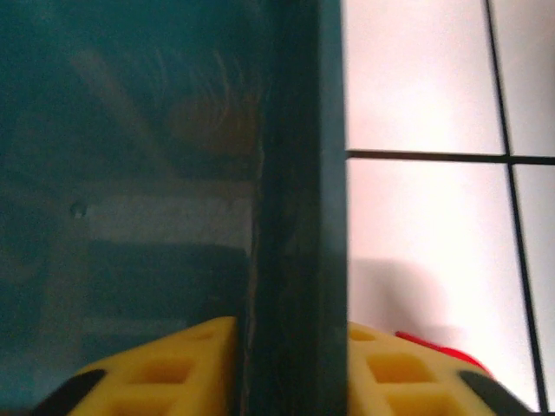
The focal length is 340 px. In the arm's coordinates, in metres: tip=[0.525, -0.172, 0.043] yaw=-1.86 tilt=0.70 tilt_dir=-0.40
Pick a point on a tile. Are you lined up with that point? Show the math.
Tile: pixel (434, 264)
Spot straight below the gripper: (271, 324)
Gap right in the picture ≈ 0.063 m
Gap up in the picture ≈ 0.022 m
Picture right, in the arm's axes = (cos(yaw), sin(yaw)) = (cos(-1.86), sin(-1.86)) = (-0.285, -0.958)
Picture up, in the arm's axes = (-sin(yaw), cos(yaw)) = (0.958, -0.285)
Move = gap right × picture right + gap up × picture up = 0.063 × (-0.285, -0.958) + 0.022 × (0.958, -0.285) = (0.003, -0.067) m
New position = tip + move = (0.525, -0.172) + (0.003, -0.067) = (0.528, -0.239) m
Distance to move = √(0.003² + (-0.067)²) = 0.067 m
Lined up (within 0.02 m)? 0.067 ≥ 0.02, so no
